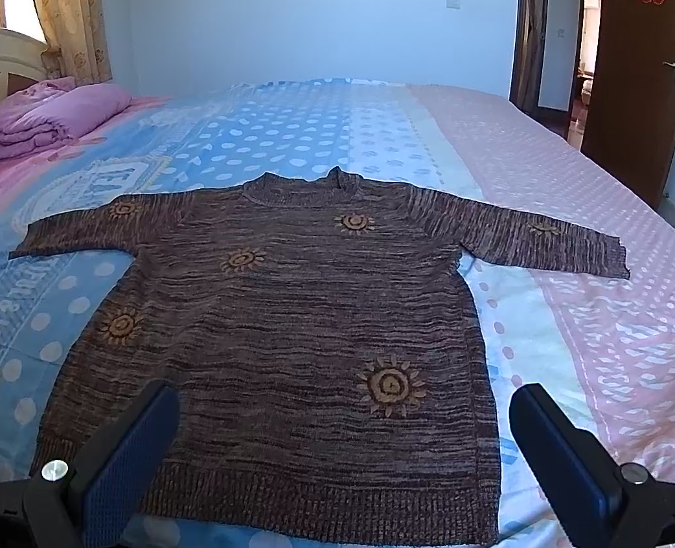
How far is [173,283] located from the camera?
428 mm

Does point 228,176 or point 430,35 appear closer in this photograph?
point 228,176

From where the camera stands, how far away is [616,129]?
83.96 inches

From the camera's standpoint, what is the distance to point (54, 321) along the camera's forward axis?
368mm

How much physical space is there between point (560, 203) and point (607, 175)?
305 millimetres

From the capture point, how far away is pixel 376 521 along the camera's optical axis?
0.779ft

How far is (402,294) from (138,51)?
2686mm

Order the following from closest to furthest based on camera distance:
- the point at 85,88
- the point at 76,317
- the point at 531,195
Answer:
1. the point at 76,317
2. the point at 531,195
3. the point at 85,88

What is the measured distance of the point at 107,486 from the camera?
0.063 meters

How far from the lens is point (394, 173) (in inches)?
26.24

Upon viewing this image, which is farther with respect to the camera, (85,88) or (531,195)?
(85,88)

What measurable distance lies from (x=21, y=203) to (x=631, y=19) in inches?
125.94

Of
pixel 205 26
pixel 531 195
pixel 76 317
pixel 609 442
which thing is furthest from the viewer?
pixel 205 26

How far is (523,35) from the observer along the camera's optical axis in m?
2.041

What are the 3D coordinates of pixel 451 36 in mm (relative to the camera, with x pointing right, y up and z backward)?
(704, 1481, -2088)

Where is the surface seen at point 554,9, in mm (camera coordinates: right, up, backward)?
(2266, 2783, -3026)

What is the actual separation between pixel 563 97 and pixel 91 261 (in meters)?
4.678

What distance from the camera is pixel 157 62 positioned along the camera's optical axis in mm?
2174

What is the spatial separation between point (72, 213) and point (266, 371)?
0.493m

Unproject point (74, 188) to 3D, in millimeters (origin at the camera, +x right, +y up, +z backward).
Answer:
(-549, 177, -684)

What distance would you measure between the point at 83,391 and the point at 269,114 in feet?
3.032

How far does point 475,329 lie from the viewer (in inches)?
13.88

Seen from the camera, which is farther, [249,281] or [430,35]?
[430,35]
